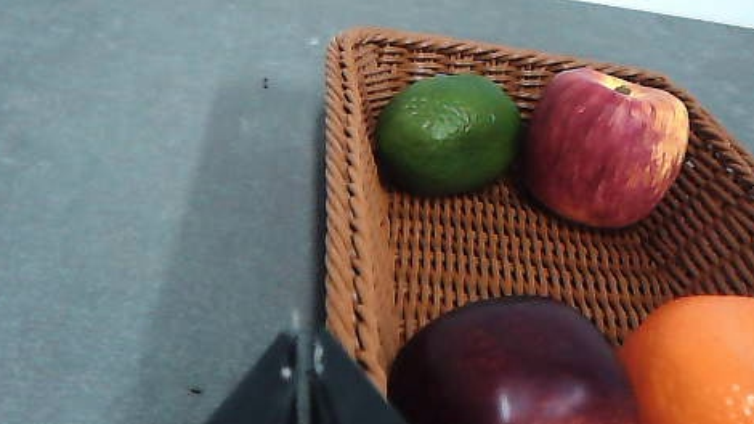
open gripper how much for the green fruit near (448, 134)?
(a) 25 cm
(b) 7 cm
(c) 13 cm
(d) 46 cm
(b) 7 cm
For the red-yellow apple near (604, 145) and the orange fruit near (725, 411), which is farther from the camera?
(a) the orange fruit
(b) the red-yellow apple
(b) the red-yellow apple
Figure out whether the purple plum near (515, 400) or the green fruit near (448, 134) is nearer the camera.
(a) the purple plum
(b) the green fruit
(a) the purple plum
